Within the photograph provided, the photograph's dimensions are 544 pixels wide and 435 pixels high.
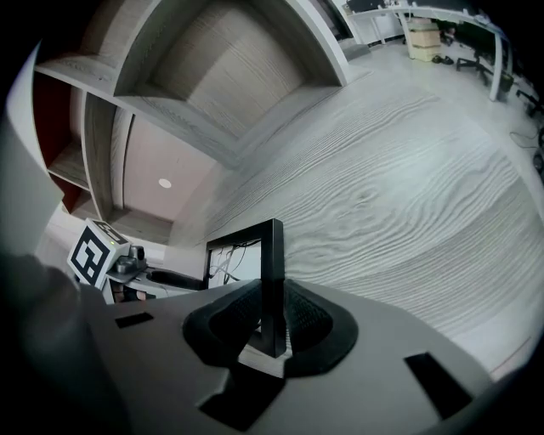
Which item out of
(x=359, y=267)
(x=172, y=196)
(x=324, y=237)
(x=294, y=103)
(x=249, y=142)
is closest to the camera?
(x=359, y=267)

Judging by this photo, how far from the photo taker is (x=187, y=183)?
16.40 inches

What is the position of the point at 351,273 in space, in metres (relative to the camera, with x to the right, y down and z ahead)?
(0.052, 0.038, 0.074)

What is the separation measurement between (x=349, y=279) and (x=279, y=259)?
0.204 feet

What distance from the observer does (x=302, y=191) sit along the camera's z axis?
122 mm

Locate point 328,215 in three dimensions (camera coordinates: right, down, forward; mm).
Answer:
(44, -1, 98)

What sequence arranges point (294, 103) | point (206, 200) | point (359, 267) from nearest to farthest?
point (359, 267) → point (294, 103) → point (206, 200)

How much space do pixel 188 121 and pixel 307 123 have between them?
224mm

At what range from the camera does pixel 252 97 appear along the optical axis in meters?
0.23

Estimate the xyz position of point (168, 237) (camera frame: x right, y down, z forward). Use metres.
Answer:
(-0.550, 0.111, 0.561)

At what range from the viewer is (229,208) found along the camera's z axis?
0.21 meters

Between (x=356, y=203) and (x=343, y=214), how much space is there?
1.3 cm

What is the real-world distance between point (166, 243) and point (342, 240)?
78.1 cm

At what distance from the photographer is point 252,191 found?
7.14 inches

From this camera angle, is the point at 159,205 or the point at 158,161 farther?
the point at 159,205

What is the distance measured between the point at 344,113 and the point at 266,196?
0.14m

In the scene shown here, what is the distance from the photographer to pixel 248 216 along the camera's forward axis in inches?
6.57

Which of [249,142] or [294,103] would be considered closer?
[294,103]

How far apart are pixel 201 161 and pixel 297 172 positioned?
35.6 centimetres

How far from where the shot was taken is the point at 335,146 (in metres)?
0.11

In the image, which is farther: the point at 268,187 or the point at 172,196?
the point at 172,196

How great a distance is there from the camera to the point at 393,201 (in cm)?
6.8

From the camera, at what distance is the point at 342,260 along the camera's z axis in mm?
81
